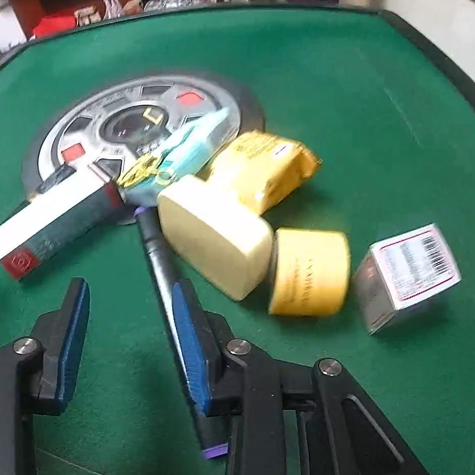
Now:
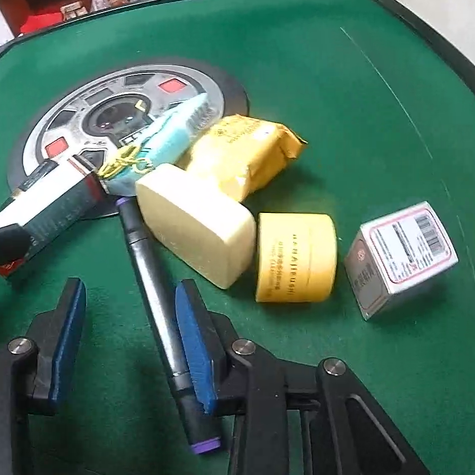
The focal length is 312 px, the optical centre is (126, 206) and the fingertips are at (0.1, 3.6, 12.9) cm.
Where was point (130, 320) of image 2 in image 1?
[145, 327]
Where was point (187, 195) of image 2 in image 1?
[209, 208]
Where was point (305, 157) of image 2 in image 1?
[319, 175]
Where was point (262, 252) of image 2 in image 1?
[278, 266]
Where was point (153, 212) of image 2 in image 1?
[174, 223]
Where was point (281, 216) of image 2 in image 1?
[297, 232]
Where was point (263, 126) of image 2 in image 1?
[280, 144]
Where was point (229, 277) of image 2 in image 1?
[245, 289]
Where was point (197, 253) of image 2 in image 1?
[215, 265]
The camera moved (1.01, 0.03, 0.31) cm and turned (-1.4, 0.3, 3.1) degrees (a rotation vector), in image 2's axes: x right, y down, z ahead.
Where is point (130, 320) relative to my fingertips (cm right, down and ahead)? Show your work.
Same point in image 1: (145, 327)
Lens distortion: too large to triangulate
Depth: about 15.4 cm
Right of the camera: about 0.2 cm
Down from the camera: about 5.9 cm
Offset = (right, down, depth) - fingertips = (0.2, 5.9, 15.4) - (0.1, 3.6, 12.9) = (0.1, 2.3, 2.5) cm
Would the fingertips close on that exact spot? no
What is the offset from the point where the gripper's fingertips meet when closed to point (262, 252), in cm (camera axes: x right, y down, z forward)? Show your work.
Same point in image 1: (278, 266)
Lens distortion: too large to triangulate
Depth: about 11.4 cm
Right of the camera: about 5.3 cm
Down from the camera: about 1.8 cm
Offset = (right, down, depth) - fingertips = (5.3, 1.8, 11.4) - (0.1, 3.6, 12.9) = (5.2, -1.8, -1.5) cm
Would the fingertips close on that exact spot? no
